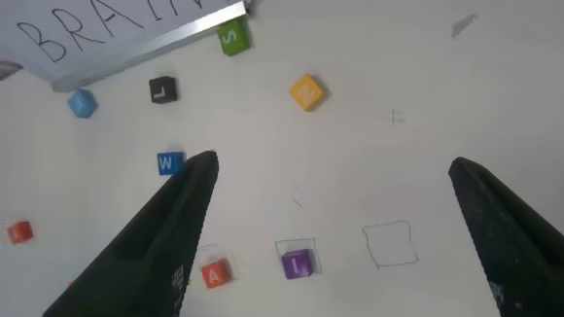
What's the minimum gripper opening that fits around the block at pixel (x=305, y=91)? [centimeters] 3 centimeters.
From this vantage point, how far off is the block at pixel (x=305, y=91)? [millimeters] 343 millimeters.
